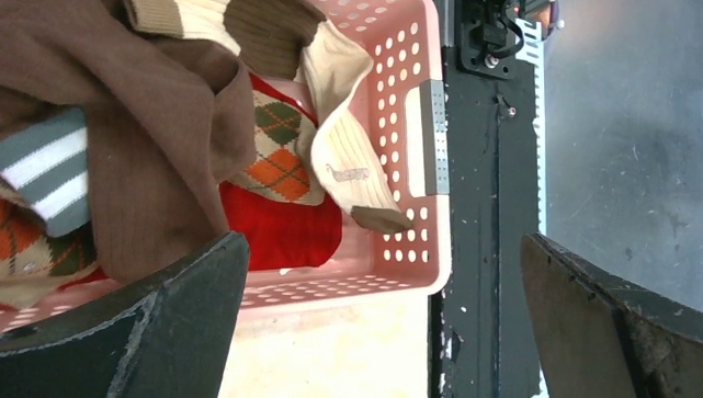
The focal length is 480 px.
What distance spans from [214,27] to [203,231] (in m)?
0.119

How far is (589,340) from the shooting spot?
9.8 centimetres

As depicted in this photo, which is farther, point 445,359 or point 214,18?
point 445,359

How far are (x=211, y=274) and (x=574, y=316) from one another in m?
0.088

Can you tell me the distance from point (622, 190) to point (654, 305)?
515mm

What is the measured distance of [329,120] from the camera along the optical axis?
322mm

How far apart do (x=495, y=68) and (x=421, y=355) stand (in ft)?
0.898

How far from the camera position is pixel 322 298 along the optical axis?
0.910 ft

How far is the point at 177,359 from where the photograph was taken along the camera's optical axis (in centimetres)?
10.3

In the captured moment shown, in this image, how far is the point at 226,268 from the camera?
13.3 cm

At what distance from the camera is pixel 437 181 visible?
316 mm

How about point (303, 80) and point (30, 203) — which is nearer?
point (30, 203)

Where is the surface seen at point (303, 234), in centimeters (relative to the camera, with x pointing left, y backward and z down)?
(3.4, -34.2, 2.5)

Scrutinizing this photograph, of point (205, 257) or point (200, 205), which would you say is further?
point (200, 205)

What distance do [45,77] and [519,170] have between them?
0.388 m

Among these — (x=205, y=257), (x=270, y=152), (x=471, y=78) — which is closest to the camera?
(x=205, y=257)

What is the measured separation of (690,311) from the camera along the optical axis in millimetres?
85

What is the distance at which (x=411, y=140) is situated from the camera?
33.7cm

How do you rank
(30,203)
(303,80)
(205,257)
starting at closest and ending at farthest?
(205,257), (30,203), (303,80)

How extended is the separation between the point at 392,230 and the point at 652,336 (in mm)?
252

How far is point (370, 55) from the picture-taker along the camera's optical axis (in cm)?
38.0

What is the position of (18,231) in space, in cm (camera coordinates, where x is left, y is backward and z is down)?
(15.3, -22.7, 1.5)

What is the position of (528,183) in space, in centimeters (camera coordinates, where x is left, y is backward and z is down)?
(-17.6, -46.0, -1.5)
